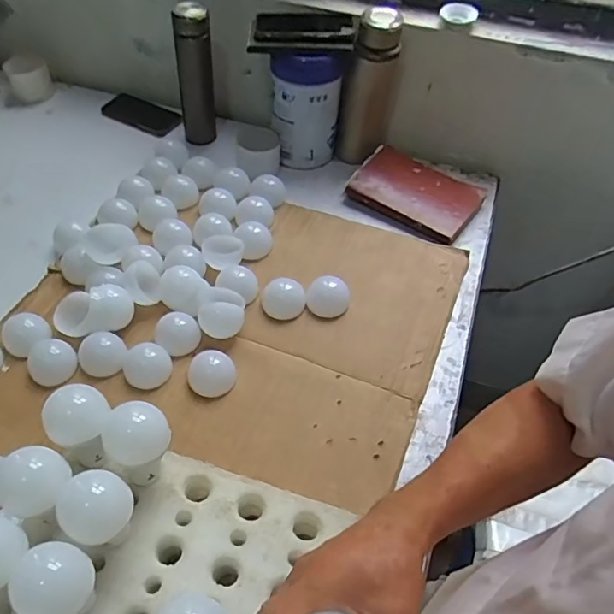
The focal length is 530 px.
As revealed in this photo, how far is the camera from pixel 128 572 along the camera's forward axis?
18.61 inches

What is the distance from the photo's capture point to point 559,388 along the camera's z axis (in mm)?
404

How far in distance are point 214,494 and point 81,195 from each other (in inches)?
25.47

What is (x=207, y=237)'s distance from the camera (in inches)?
34.42

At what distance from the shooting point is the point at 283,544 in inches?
19.93

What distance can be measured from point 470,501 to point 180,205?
29.67 inches

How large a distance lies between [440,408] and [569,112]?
588 mm

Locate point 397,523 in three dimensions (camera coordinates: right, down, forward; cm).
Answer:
(6.1, 14.9, 34.9)

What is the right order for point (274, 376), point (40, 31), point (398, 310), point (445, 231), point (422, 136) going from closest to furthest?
point (274, 376)
point (398, 310)
point (445, 231)
point (422, 136)
point (40, 31)

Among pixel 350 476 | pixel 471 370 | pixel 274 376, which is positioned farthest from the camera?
pixel 471 370

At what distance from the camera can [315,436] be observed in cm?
67.2

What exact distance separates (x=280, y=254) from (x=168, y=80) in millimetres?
560

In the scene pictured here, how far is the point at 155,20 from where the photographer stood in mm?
1079

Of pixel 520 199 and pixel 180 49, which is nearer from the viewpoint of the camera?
pixel 180 49

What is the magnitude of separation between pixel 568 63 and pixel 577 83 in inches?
1.40

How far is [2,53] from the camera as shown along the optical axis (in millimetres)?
1243

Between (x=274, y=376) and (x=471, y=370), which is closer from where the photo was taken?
(x=274, y=376)

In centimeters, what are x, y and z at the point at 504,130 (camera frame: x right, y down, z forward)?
(34.6, -30.1, 103.2)

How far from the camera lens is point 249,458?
2.128ft

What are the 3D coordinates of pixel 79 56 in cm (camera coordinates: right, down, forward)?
(-50.0, -53.2, 120.7)

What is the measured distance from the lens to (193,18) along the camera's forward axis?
93.5cm

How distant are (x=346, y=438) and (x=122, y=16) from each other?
937mm

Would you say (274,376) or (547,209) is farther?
(547,209)
